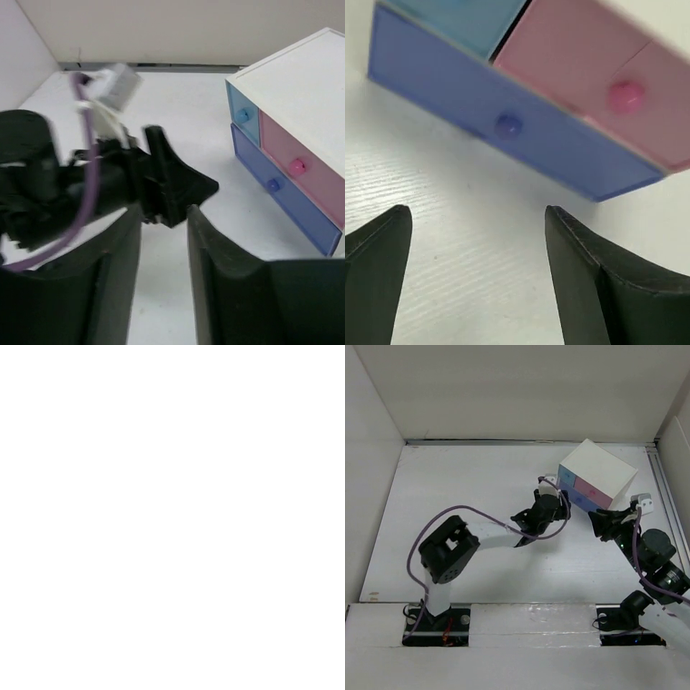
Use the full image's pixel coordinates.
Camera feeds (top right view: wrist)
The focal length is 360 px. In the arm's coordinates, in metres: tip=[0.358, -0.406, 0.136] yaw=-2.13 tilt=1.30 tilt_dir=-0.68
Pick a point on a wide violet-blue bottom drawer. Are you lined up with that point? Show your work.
Wide violet-blue bottom drawer: at (506, 124)
Going straight down, the gripper lands at: (419, 256)
Error right in the picture ≈ 0.046 m
Error up in the picture ≈ 0.087 m
Picture right, in the arm's axes = (cos(yaw), sin(yaw)) = (cos(-2.13), sin(-2.13)) = (-0.531, -0.848)
Picture up, in the arm's axes = (-sin(yaw), cos(yaw)) = (0.848, -0.531)
Move = error right · picture right + error up · picture up = 0.046 · (-0.531, -0.848) + 0.087 · (0.848, -0.531) = (0.049, -0.085) m
Goal = tip + move = (0.358, -0.406) + (0.049, -0.085) = (0.407, -0.491) m
Length of the move = √(0.049² + (-0.085)²) = 0.098 m
Lined up (within 0.02 m)? 0.098 ≥ 0.02, so no
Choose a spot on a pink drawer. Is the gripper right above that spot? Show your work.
Pink drawer: at (624, 96)
Going straight down, the gripper lands at: (419, 256)
Error right in the picture ≈ 0.080 m
Error up in the picture ≈ 0.069 m
Picture right, in the arm's axes = (cos(yaw), sin(yaw)) = (cos(-2.13), sin(-2.13)) = (-0.531, -0.848)
Picture up, in the arm's axes = (-sin(yaw), cos(yaw)) = (0.848, -0.531)
Move = error right · picture right + error up · picture up = 0.080 · (-0.531, -0.848) + 0.069 · (0.848, -0.531) = (0.016, -0.104) m
Goal = tip + move = (0.358, -0.406) + (0.016, -0.104) = (0.374, -0.510) m
Length of the move = √(0.016² + (-0.104)²) = 0.105 m
Lined up (within 0.02 m)? 0.105 ≥ 0.02, so no
